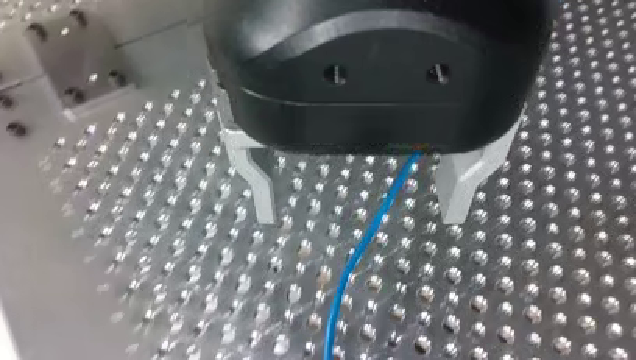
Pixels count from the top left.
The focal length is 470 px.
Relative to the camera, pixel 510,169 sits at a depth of twelve inches.
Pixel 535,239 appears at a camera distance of eleven inches.
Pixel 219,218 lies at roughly eleven inches from the camera.
